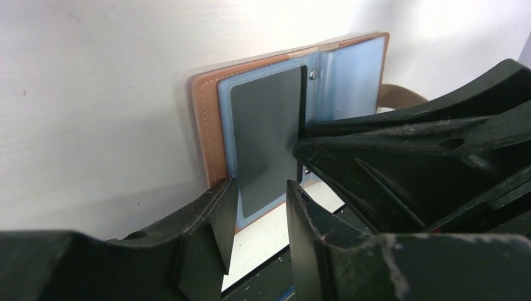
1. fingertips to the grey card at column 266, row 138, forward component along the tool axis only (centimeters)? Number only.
2.4
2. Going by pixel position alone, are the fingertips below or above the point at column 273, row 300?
above
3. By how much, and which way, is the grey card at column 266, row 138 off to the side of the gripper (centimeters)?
0.3 to the right
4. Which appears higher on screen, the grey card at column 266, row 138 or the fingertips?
the grey card at column 266, row 138
